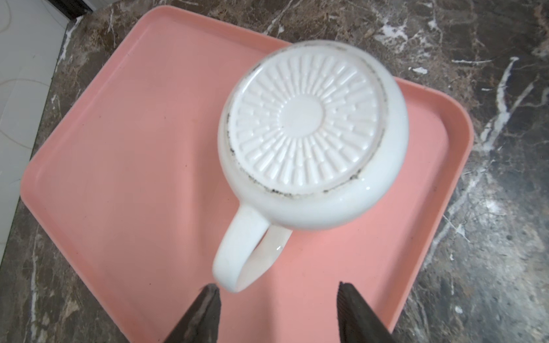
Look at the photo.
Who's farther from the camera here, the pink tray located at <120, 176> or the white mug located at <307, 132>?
The pink tray.

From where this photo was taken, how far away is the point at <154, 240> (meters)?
Approximately 0.201 meters.

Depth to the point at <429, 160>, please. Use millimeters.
Approximately 162 millimeters.

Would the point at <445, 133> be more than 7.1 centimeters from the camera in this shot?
Yes.

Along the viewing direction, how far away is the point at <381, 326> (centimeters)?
Approximately 6.8 centimeters.

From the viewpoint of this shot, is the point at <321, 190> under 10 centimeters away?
Yes.

